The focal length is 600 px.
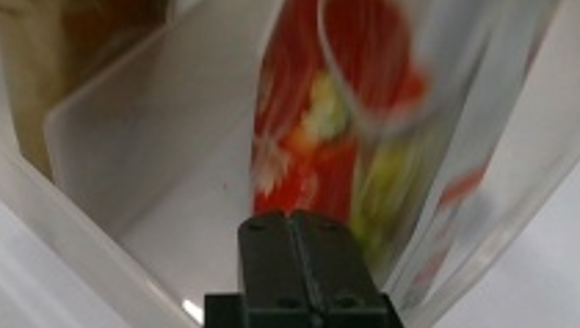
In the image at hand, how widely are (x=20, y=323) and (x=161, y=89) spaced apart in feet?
0.26

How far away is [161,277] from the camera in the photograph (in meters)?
0.18

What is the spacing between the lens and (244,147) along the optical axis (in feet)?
0.71

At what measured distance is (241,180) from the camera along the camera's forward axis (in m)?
0.21

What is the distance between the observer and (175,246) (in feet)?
0.61

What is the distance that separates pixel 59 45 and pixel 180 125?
0.07 meters

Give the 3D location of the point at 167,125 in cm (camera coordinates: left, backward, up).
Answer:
(3.7, -17.9, 1.1)

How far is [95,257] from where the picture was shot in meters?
0.14

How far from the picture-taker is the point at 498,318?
18.6 centimetres

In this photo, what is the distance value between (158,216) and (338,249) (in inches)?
4.39

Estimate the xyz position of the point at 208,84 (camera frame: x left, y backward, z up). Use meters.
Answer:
(0.026, -0.189, 0.025)

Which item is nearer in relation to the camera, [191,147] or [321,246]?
[321,246]

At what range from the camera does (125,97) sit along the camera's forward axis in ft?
0.50

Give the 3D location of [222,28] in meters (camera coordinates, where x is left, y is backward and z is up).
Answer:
(0.020, -0.181, 0.040)

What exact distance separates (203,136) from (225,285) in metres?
0.05

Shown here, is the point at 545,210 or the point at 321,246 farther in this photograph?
the point at 545,210

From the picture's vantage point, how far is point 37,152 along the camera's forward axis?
0.14 meters

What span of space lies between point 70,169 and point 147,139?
1.23 inches

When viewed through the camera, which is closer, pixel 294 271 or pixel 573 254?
pixel 294 271

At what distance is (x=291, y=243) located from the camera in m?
0.10
